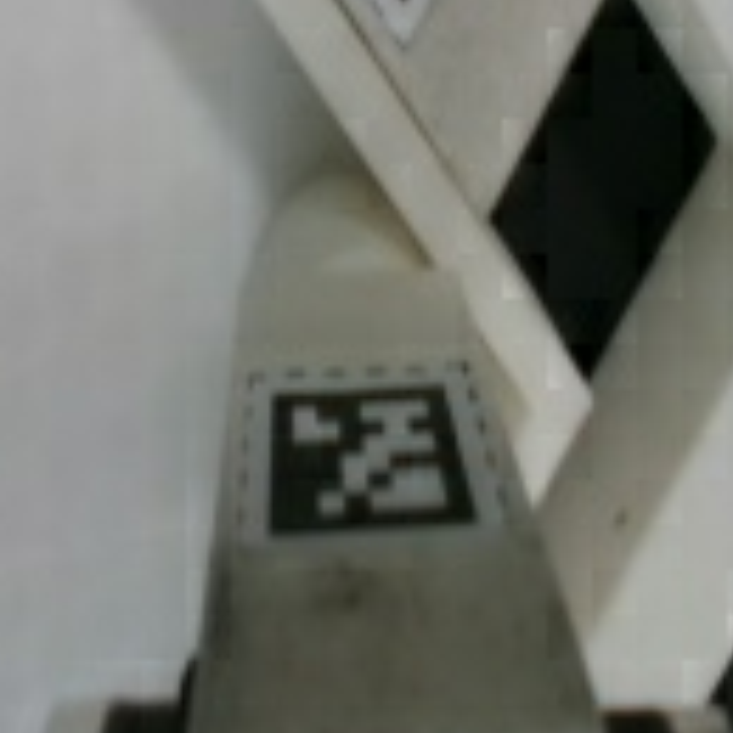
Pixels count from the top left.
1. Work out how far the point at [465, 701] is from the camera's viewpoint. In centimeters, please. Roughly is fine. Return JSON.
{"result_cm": 7}
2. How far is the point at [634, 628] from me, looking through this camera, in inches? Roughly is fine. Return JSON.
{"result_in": 6}
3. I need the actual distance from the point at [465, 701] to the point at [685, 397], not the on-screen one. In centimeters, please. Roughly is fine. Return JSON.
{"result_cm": 9}
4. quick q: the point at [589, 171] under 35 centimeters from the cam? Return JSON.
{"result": true}
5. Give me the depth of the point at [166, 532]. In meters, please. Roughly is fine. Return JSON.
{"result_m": 0.16}
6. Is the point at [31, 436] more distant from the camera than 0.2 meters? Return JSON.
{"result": false}
